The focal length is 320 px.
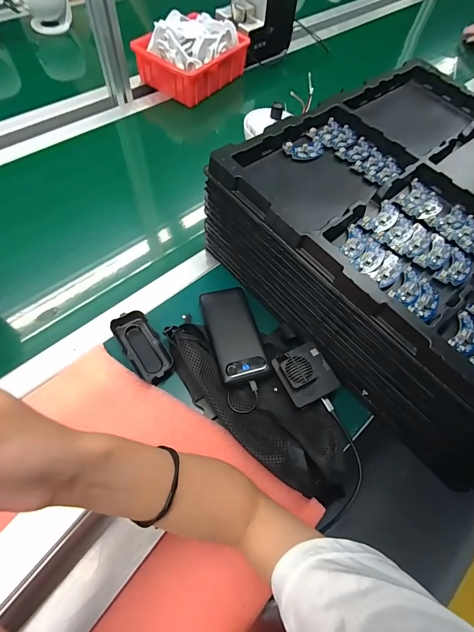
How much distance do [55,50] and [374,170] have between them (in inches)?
39.57

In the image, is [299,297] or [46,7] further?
[46,7]

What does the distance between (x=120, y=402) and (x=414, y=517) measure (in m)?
1.102

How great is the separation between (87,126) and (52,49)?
0.389m

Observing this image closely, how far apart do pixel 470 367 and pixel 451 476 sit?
0.185 meters

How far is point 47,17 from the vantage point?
89.8cm

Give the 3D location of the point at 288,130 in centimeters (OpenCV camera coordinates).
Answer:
(7.5, -26.5, 47.5)

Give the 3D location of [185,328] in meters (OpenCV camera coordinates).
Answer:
(-0.076, 0.020, 0.466)

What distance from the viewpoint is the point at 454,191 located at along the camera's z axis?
0.456m

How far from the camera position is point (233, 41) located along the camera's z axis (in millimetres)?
816

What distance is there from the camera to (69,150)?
0.775 metres

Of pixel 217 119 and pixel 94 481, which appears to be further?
pixel 217 119

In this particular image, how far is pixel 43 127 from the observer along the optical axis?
74.8 cm

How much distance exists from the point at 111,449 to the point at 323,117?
21.67 inches

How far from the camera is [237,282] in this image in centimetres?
55.2

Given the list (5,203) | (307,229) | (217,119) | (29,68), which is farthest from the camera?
(29,68)

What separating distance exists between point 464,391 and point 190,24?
0.957 m

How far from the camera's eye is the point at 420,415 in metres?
0.378

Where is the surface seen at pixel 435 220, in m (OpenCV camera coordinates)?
(0.271, -0.128, 0.437)

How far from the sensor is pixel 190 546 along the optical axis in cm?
34.6

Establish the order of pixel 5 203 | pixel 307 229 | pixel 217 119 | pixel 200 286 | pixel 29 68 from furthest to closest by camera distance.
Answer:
1. pixel 29 68
2. pixel 217 119
3. pixel 5 203
4. pixel 200 286
5. pixel 307 229

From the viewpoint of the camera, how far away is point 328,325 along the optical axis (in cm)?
42.5
